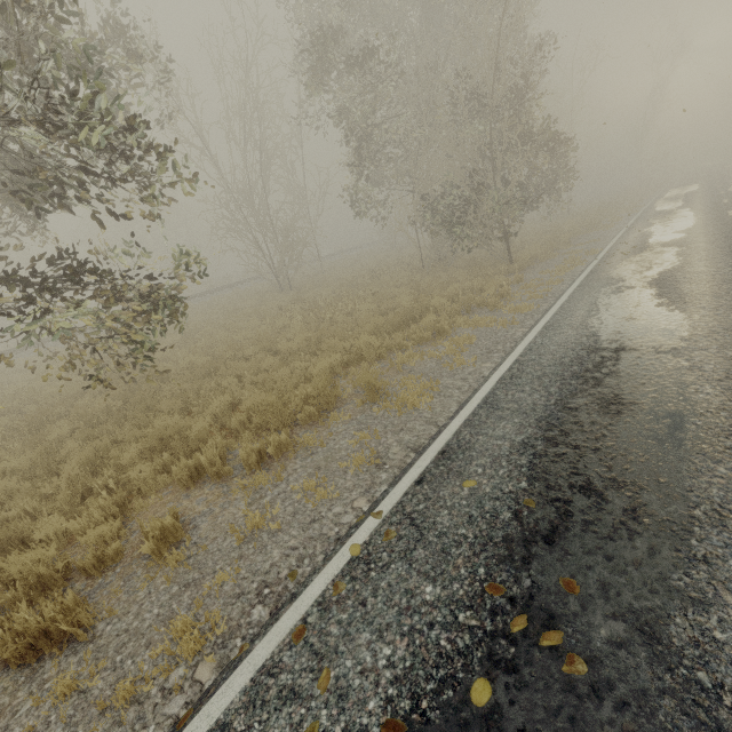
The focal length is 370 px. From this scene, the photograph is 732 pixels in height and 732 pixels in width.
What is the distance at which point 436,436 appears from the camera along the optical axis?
16.6 feet

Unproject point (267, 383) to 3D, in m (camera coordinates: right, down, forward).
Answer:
(-2.19, 0.39, 8.09)

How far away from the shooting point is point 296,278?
28.3 meters

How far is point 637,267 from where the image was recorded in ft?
34.4

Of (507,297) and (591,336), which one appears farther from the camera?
(507,297)

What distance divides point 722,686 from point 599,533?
42.6 inches

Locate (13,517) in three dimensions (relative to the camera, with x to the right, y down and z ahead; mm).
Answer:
(-5427, 2331, 5629)

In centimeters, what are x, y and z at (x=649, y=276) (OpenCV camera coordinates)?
(725, -230, 938)

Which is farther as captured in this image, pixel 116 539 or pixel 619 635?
pixel 116 539

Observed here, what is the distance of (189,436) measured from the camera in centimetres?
633

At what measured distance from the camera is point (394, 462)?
4867 mm

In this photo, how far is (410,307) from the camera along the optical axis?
1190 centimetres

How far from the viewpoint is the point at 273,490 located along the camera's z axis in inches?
193

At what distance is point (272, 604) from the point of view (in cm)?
332

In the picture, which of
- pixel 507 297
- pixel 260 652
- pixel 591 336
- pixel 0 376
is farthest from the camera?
pixel 0 376

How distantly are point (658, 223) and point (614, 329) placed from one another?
14320mm

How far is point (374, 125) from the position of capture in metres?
14.8

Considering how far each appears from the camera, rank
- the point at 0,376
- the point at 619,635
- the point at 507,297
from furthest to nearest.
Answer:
the point at 0,376 → the point at 507,297 → the point at 619,635

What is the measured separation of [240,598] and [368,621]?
1.40 meters

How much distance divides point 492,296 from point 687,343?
625cm

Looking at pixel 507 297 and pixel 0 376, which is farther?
pixel 0 376
